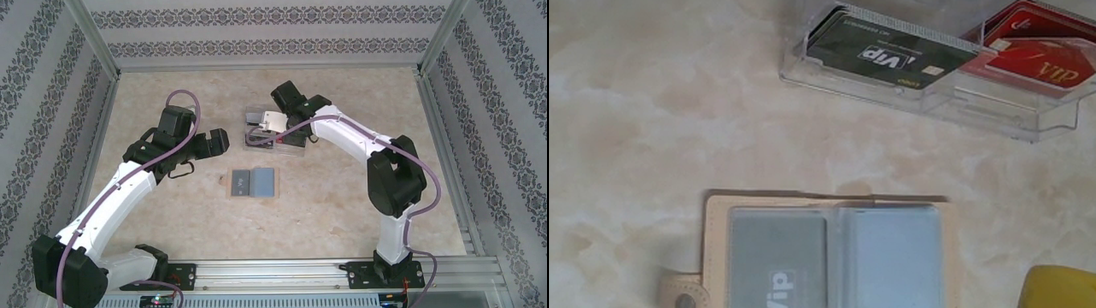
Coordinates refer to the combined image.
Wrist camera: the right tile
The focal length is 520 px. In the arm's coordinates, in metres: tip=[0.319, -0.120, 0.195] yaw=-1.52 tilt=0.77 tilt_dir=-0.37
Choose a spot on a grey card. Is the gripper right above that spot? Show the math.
Grey card: at (778, 305)
Spot straight below the gripper: (626, 244)
Gap right in the image ~ 0.079 m
Gap up in the image ~ -0.031 m
Image right, in the arm's axes = (cos(yaw), sin(yaw)) = (cos(-1.52), sin(-1.52)) = (0.051, -0.999)
Image up, in the arm's axes = (-sin(yaw), cos(yaw)) = (0.999, 0.051)
Move = gap right * image right + gap up * image up = 0.079 * (0.051, -0.999) + (-0.031) * (0.999, 0.051) = (-0.027, -0.081) m
Goal = tip + move = (0.319, -0.120) + (-0.027, -0.081) = (0.292, -0.201) m
Distance to move = sqrt((-0.027)**2 + (-0.081)**2) = 0.085 m
Lined up (within 0.02 m)? 0.085 >= 0.02, so no
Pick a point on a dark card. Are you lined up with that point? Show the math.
Dark card: at (886, 52)
Spot straight below the gripper: (626, 244)
Gap right in the image ~ 0.130 m
Gap up in the image ~ 0.105 m
Image right, in the arm's axes = (cos(yaw), sin(yaw)) = (cos(-1.52), sin(-1.52)) = (0.051, -0.999)
Image up, in the arm's axes = (-sin(yaw), cos(yaw)) = (0.999, 0.051)
Move = gap right * image right + gap up * image up = 0.130 * (0.051, -0.999) + 0.105 * (0.999, 0.051) = (0.112, -0.125) m
Goal = tip + move = (0.319, -0.120) + (0.112, -0.125) = (0.431, -0.245) m
Distance to move = sqrt(0.112**2 + (-0.125)**2) = 0.168 m
Lined up (within 0.02 m)? 0.168 >= 0.02, so no
